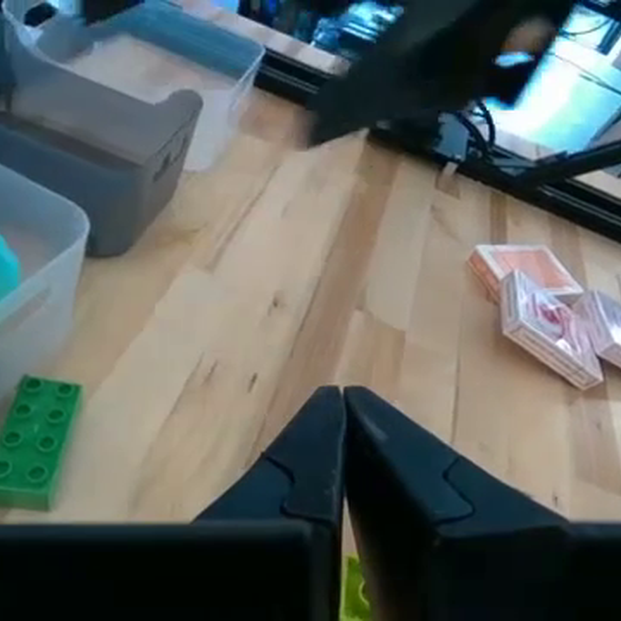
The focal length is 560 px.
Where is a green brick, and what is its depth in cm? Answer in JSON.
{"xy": [30, 447], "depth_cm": 27.1}
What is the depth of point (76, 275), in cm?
32.1
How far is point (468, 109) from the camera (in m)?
0.201
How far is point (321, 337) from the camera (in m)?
0.407
